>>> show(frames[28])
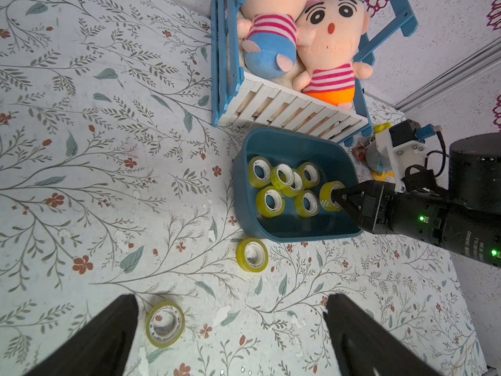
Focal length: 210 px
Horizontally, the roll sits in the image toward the left.
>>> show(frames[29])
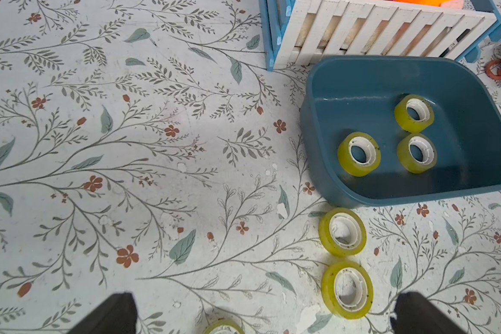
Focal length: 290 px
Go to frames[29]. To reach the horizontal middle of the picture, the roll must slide left.
